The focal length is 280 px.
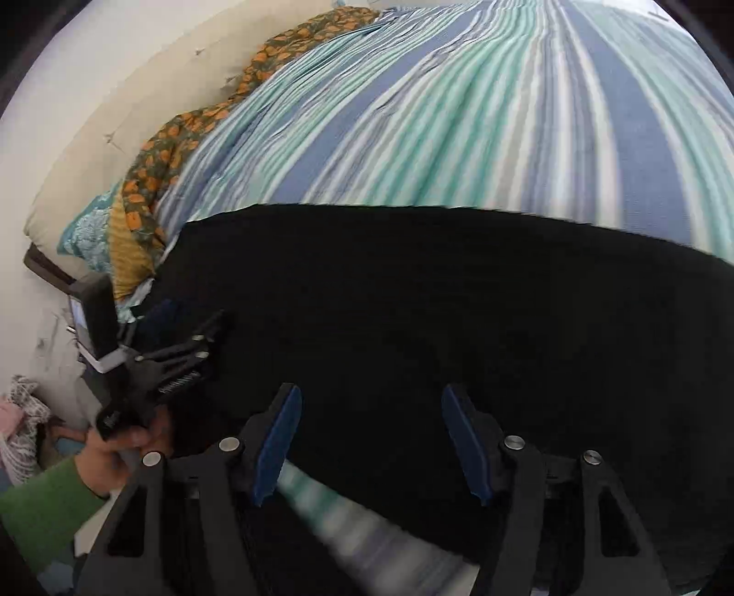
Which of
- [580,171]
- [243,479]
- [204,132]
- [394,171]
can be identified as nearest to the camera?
[243,479]

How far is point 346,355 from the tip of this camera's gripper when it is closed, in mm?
25

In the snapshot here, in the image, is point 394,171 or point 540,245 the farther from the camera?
point 394,171

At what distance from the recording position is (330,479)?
0.12 meters

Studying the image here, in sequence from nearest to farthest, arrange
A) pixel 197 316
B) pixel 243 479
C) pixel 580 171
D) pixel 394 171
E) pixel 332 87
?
pixel 243 479 → pixel 580 171 → pixel 394 171 → pixel 197 316 → pixel 332 87

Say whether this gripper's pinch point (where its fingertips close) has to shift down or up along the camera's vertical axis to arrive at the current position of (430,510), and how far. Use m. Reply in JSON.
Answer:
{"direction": "down", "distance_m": 0.042}

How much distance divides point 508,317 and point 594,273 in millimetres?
46

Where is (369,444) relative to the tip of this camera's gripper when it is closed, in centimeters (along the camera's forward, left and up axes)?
(-1.2, 0.1, -2.1)

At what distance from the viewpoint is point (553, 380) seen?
90mm

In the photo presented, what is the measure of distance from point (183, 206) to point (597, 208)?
0.65 meters

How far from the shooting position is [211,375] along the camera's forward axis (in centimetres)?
19.3

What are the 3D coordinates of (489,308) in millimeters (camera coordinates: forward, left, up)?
(115, -52, 3)

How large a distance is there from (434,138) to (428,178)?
1.85 inches

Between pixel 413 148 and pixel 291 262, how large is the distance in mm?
126

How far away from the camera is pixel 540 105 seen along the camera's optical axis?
5.38 inches

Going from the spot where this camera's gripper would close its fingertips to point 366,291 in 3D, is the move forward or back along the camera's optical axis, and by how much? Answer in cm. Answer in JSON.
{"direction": "forward", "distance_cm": 2.4}

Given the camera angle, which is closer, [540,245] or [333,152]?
[540,245]

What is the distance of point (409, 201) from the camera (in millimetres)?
166

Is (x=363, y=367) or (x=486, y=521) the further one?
(x=363, y=367)

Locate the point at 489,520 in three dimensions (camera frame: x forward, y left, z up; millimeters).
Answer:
(79, -45, -78)

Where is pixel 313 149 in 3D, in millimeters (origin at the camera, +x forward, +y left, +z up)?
(265, 62, 182)

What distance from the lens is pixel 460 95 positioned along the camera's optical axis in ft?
0.61

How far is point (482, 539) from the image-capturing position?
0.08m

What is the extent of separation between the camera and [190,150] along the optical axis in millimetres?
477

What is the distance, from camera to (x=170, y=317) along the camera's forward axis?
25.2cm

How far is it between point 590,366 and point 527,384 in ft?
0.09

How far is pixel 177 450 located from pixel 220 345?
0.327ft
